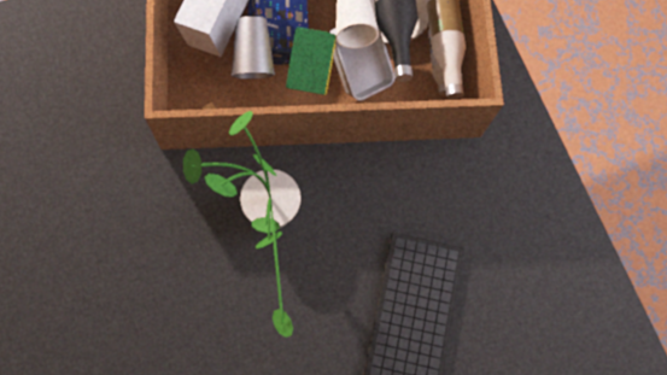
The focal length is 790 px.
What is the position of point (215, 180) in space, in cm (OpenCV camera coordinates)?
(-16.4, -1.0, 109.5)

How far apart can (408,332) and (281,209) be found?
0.998 feet

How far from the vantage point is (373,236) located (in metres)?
1.446

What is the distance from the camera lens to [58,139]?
1.465 meters

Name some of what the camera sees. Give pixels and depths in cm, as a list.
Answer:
- bottle (446, 30): 143.9 cm
- box (279, 7): 147.4 cm
- cup (252, 50): 137.0 cm

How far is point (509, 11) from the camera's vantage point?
2429mm

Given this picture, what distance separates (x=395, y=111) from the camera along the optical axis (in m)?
1.344

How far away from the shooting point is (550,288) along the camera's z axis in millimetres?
1437

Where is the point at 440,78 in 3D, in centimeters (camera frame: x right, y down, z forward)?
(20.0, -20.3, 149.2)

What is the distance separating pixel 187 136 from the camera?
4.621 ft

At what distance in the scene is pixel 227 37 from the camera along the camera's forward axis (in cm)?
144.8

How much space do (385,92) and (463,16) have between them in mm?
216

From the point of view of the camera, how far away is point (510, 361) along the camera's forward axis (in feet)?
4.595

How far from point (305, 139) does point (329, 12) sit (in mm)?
278
